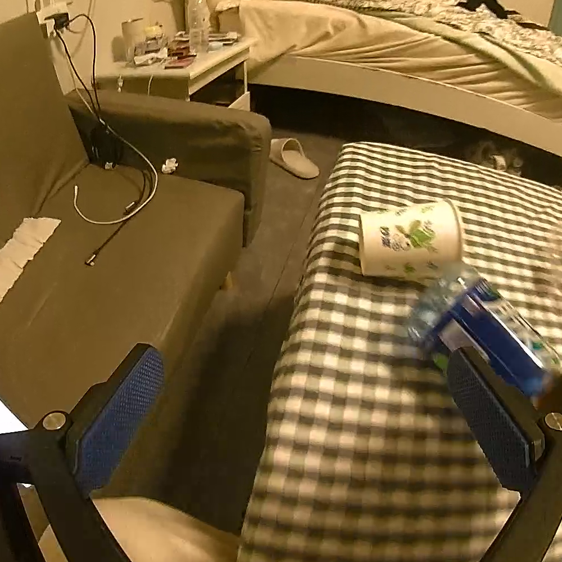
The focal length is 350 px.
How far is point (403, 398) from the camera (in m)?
0.227
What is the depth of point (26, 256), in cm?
53.2
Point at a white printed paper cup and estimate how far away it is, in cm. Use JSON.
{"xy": [412, 243], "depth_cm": 26.3}
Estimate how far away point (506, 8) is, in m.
1.454
